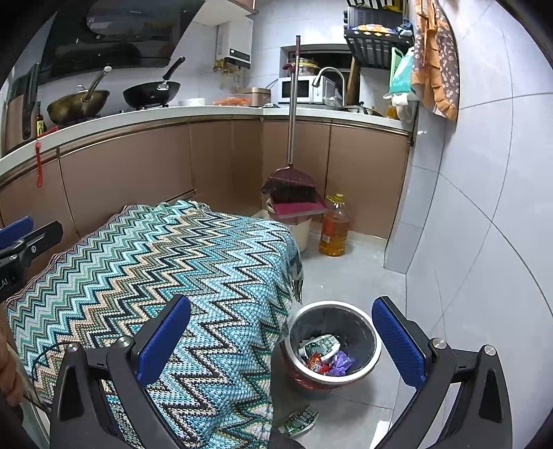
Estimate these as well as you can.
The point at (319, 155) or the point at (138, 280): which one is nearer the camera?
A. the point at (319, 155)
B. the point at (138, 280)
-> B
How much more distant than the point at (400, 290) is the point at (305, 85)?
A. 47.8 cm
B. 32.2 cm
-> A
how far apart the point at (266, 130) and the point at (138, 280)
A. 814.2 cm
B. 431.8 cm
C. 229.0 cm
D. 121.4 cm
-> D
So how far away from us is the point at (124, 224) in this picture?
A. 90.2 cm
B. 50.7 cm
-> B
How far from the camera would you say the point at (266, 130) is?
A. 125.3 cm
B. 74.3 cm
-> A
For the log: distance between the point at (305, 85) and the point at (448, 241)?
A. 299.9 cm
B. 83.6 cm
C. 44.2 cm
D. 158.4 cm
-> D
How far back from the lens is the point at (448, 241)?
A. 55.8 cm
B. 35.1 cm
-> A
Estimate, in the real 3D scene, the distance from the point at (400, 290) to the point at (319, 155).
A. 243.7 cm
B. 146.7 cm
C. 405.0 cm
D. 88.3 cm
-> D
